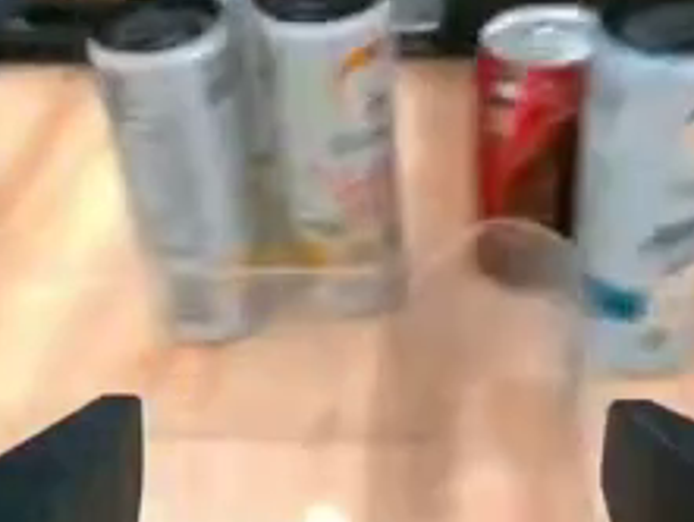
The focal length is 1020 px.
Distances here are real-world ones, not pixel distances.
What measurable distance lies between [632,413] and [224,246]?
35.7 cm

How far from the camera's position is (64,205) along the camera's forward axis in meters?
0.585

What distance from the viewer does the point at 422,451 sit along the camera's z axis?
426 mm

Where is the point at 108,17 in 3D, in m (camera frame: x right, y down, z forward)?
(-0.100, -0.101, 0.419)

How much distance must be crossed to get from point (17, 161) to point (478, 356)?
1.073ft

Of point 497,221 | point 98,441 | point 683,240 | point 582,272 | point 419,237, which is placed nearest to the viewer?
point 98,441

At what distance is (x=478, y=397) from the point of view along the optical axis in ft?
1.471

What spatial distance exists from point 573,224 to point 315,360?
13.2cm

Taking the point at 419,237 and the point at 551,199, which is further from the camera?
the point at 419,237

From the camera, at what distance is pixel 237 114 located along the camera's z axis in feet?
1.378

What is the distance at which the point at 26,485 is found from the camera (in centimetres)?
8.0

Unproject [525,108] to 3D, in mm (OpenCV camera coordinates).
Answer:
(74, -64, 432)

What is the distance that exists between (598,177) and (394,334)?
0.420ft

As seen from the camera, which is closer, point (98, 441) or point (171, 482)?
point (98, 441)

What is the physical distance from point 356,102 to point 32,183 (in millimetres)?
272

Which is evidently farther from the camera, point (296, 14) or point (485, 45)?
point (485, 45)

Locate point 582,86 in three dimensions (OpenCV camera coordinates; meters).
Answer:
(0.096, -0.071, 0.425)

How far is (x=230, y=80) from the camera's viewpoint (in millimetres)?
411

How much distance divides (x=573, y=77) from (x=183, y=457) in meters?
0.227

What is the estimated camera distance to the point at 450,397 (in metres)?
0.449

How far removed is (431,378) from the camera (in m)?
0.459

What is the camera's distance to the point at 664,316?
427mm

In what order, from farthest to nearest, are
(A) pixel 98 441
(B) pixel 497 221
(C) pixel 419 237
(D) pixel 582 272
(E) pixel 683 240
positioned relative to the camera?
(C) pixel 419 237 > (B) pixel 497 221 > (D) pixel 582 272 > (E) pixel 683 240 > (A) pixel 98 441
